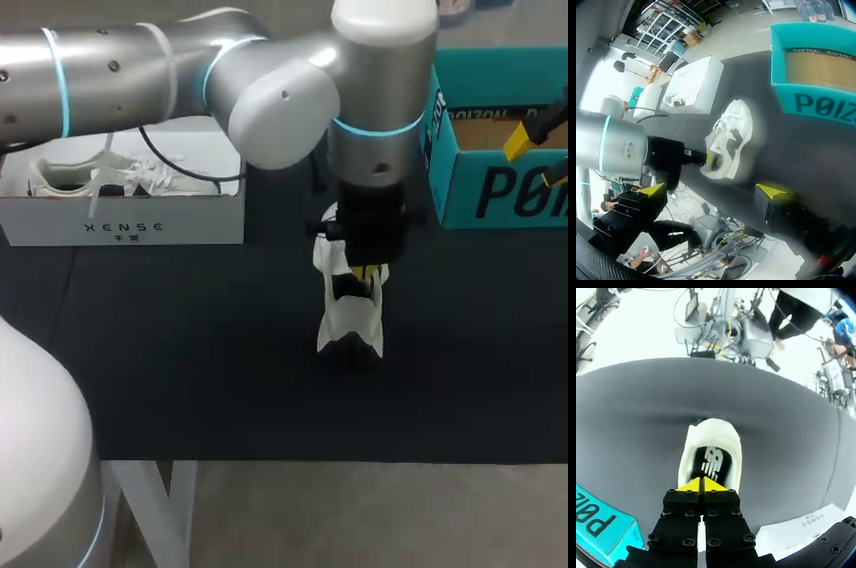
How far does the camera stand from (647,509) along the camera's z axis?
8.18 inches

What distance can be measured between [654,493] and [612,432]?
167 millimetres

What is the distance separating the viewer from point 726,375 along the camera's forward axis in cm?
22.7

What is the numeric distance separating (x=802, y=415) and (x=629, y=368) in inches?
16.60

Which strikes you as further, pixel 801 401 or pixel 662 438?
pixel 801 401

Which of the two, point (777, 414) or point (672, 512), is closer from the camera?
point (672, 512)

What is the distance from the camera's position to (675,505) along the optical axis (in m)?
0.070

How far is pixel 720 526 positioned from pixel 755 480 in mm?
193

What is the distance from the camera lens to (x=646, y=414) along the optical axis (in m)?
0.213

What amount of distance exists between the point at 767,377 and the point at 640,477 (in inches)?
13.61

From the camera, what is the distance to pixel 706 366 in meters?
0.224

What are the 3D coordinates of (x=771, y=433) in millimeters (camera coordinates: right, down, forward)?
(112, 11, 232)

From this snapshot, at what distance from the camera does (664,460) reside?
0.703 ft

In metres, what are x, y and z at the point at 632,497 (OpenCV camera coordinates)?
(-0.193, 0.165, 0.205)

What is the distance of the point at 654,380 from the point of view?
215mm

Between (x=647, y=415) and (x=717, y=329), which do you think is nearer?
(x=647, y=415)

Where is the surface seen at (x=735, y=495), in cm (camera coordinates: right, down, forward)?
(1.6, 5.2, 8.3)

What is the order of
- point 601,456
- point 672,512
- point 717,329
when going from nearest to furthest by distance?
point 672,512, point 601,456, point 717,329

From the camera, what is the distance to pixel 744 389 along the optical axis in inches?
9.03

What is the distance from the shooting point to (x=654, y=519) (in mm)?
208

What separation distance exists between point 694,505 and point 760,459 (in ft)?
0.616

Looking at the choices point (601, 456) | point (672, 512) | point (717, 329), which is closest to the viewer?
point (672, 512)

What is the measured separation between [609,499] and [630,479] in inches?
5.18
